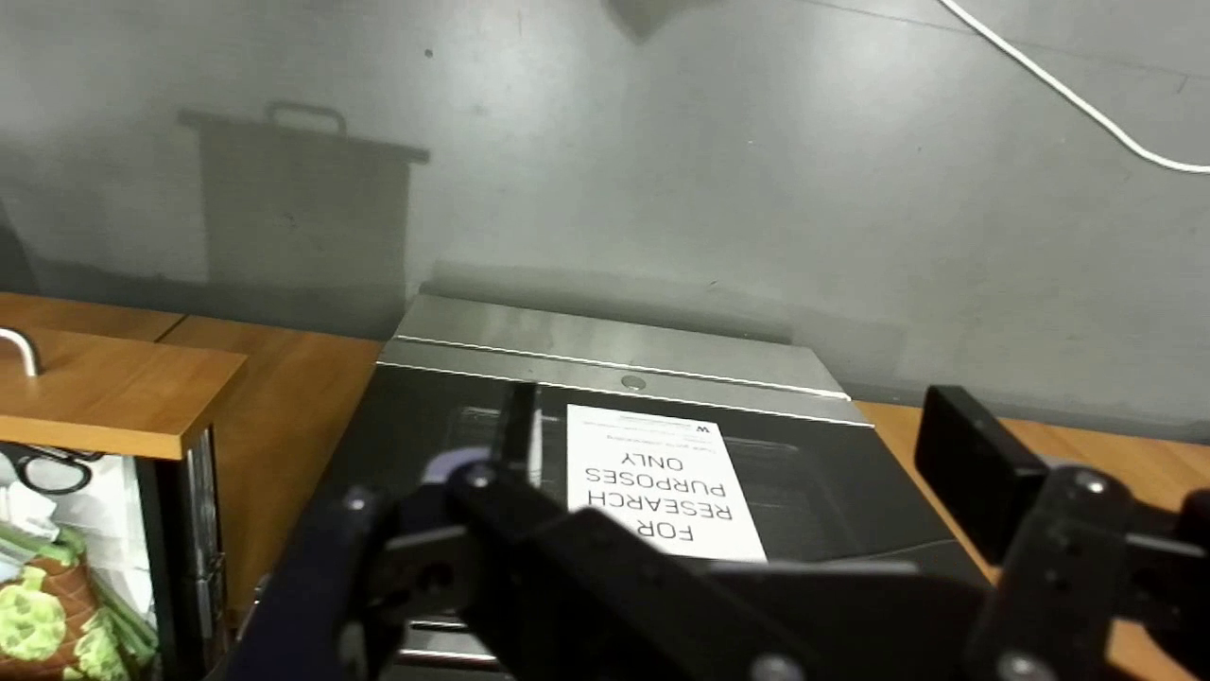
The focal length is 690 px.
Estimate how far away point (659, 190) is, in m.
1.259
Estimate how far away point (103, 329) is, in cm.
116.5
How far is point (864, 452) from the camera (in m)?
1.002
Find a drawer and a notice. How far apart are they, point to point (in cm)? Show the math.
Drawer: at (124, 387), depth ≈ 49.2 cm
Notice: at (666, 487), depth ≈ 84.1 cm
Gap across the image ≈ 44.0 cm
Depth gap = 84.1 − 49.2 = 34.9 cm
Straight-line distance = √(gap across the image² + depth gap²) = √(44.0² + 34.9²) = 56.2 cm
